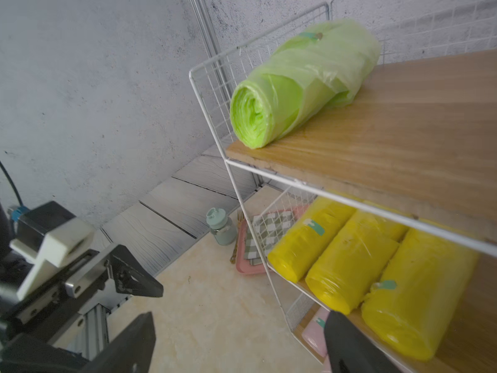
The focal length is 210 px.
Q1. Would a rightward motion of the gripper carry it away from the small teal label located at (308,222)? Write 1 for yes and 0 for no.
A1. 0

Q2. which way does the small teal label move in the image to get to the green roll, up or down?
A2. up

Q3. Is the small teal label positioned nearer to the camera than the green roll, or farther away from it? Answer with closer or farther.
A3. farther

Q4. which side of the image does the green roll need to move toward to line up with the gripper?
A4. left

